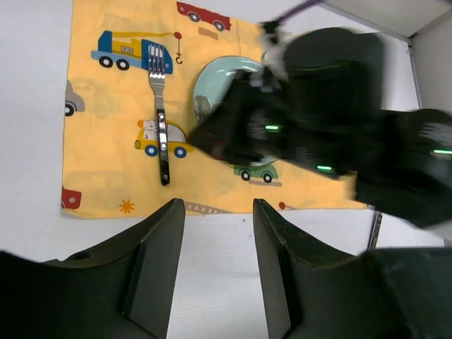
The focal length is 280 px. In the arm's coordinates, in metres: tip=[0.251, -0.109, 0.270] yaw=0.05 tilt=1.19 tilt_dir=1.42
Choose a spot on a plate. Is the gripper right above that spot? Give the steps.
Plate: at (215, 77)
Going straight down, the gripper lands at: (142, 228)
Error right in the picture ≈ 0.102 m
Error up in the picture ≈ 0.253 m
Picture right, in the arm's axes = (cos(yaw), sin(yaw)) = (cos(0.05), sin(0.05)) = (0.999, 0.050)
Picture up, in the arm's axes = (-sin(yaw), cos(yaw)) = (-0.050, 0.999)
Move = error right × picture right + error up × picture up = 0.102 × (0.999, 0.050) + 0.253 × (-0.050, 0.999) = (0.089, 0.258) m
Target = tip + move = (0.251, -0.109) + (0.089, 0.258) = (0.340, 0.149) m
Distance to move = √(0.089² + 0.258²) = 0.273 m
Lined up (within 0.02 m)? 0.273 ≥ 0.02, so no
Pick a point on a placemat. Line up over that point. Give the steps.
Placemat: at (110, 173)
Going straight down, the gripper lands at: (142, 228)
Error right in the picture ≈ -0.047 m
Error up in the picture ≈ 0.073 m
Picture right, in the arm's axes = (cos(yaw), sin(yaw)) = (cos(0.05), sin(0.05)) = (0.999, 0.050)
Picture up, in the arm's axes = (-sin(yaw), cos(yaw)) = (-0.050, 0.999)
Move = error right × picture right + error up × picture up = -0.047 × (0.999, 0.050) + 0.073 × (-0.050, 0.999) = (-0.051, 0.071) m
Target = tip + move = (0.251, -0.109) + (-0.051, 0.071) = (0.200, -0.038) m
Distance to move = √((-0.051)² + 0.071²) = 0.087 m
Already lined up (within 0.02 m)? 0.087 ≥ 0.02, so no
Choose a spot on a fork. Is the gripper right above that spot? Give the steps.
Fork: at (156, 73)
Going straight down, the gripper lands at: (142, 228)
Error right in the picture ≈ 0.004 m
Error up in the picture ≈ 0.237 m
Picture right, in the arm's axes = (cos(yaw), sin(yaw)) = (cos(0.05), sin(0.05)) = (0.999, 0.050)
Picture up, in the arm's axes = (-sin(yaw), cos(yaw)) = (-0.050, 0.999)
Move = error right × picture right + error up × picture up = 0.004 × (0.999, 0.050) + 0.237 × (-0.050, 0.999) = (-0.008, 0.237) m
Target = tip + move = (0.251, -0.109) + (-0.008, 0.237) = (0.243, 0.128) m
Distance to move = √((-0.008)² + 0.237²) = 0.237 m
Lined up (within 0.02 m)? 0.237 ≥ 0.02, so no
